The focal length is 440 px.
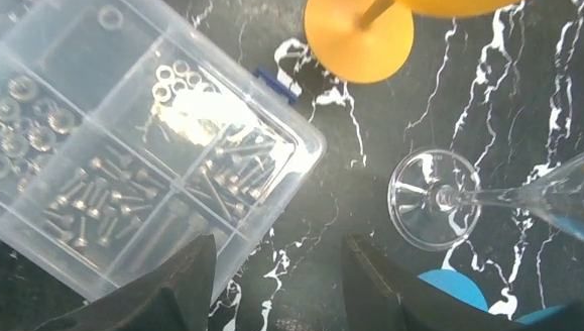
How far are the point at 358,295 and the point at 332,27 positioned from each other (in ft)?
0.67

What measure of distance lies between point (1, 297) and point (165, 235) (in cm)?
9.1

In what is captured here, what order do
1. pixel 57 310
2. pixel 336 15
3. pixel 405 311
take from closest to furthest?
pixel 405 311
pixel 57 310
pixel 336 15

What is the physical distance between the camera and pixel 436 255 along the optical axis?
0.29 meters

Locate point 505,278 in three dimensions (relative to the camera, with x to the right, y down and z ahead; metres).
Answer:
(0.147, 0.078, 0.299)

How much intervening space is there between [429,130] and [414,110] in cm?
1.7

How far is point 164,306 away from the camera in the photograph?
0.287ft

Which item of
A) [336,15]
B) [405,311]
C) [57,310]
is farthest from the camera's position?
[336,15]

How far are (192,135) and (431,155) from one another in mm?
155

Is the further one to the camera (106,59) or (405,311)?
(106,59)

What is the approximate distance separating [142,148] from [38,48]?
0.255 ft

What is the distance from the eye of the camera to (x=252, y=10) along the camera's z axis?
271 millimetres

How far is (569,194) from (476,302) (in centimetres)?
14.7

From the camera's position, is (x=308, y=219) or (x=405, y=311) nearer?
(x=405, y=311)

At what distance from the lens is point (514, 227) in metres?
0.30

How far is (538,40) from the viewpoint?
0.32 meters

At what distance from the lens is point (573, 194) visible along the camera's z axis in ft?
0.55

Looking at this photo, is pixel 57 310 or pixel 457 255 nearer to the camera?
pixel 57 310

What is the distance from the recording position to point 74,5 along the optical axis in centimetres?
24.7

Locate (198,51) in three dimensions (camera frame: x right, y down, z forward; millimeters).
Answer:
(-55, -67, 260)

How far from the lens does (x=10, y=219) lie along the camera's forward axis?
0.23 meters

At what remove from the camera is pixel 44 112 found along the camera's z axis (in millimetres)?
239

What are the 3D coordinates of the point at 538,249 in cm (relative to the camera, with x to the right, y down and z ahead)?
(17.3, 6.0, 30.7)
